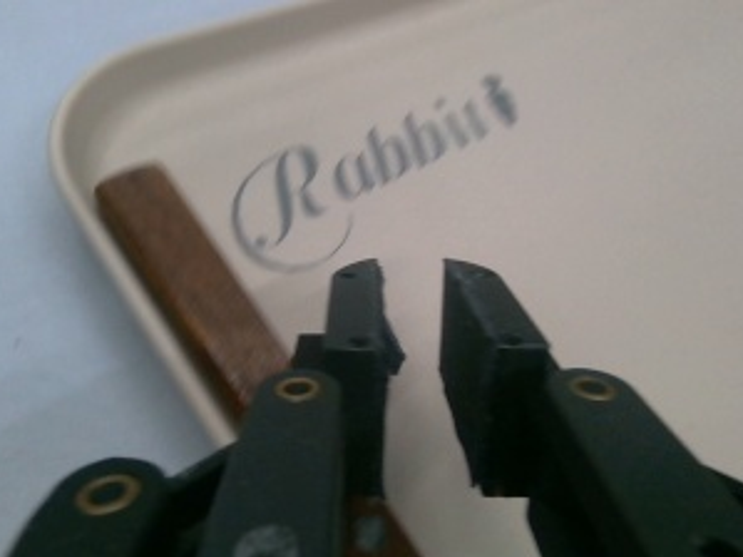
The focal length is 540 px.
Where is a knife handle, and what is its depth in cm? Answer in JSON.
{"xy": [182, 279], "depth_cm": 10.5}
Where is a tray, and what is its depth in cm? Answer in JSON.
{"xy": [634, 187], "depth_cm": 16.3}
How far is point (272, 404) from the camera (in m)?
0.07
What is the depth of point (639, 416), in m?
0.07
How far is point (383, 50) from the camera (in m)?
0.16
